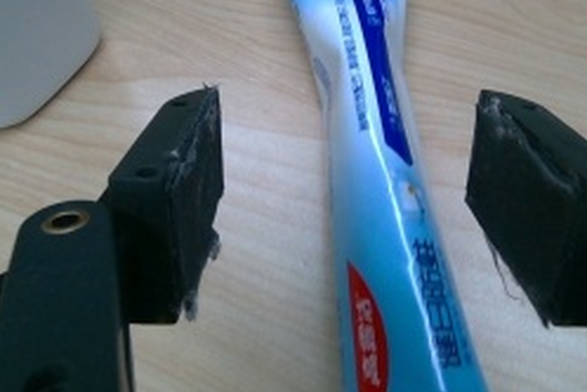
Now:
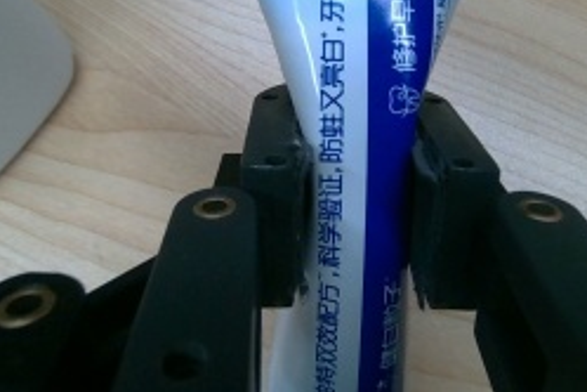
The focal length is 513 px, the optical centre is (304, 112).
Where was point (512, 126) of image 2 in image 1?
[451, 55]
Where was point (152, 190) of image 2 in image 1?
hidden
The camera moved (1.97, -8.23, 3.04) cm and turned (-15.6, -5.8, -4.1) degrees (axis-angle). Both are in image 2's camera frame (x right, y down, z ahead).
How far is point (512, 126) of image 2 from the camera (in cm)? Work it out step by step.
In image 1: (451, 55)
Lens distortion: small
Corrected for the turn = (451, 55) rotated by (15.6, 5.8, 4.1) degrees = (532, -85)
Disparity in y = -85 − 126 = -211 px
Pixels from centre = -85 − 112 = -197 px
Depth = (focal length × move down − pixels from centre × move ahead) / disparity = (513 × (-8.23) − (-197) × 3.04) / (-211) = (-4221.99 − (-598.88)) / (-211) = -3623.11 / (-211) = 17.2 cm
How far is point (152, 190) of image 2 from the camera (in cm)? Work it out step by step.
In image 1: hidden, so can't triangulate
Depth ≈ 17.1 cm
